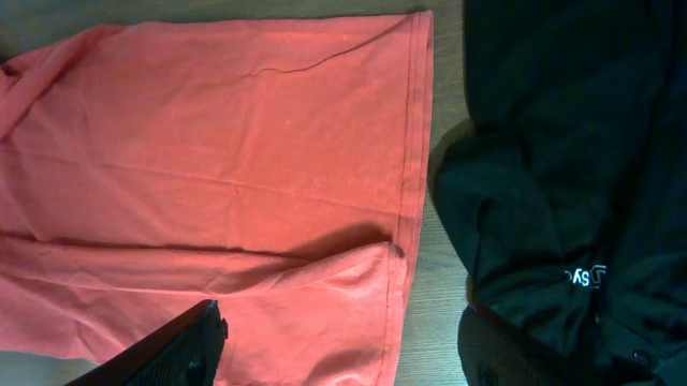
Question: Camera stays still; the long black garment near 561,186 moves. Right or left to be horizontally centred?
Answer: left

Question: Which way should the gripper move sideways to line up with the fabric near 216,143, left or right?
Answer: left

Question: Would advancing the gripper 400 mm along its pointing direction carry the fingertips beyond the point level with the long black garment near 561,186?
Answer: yes

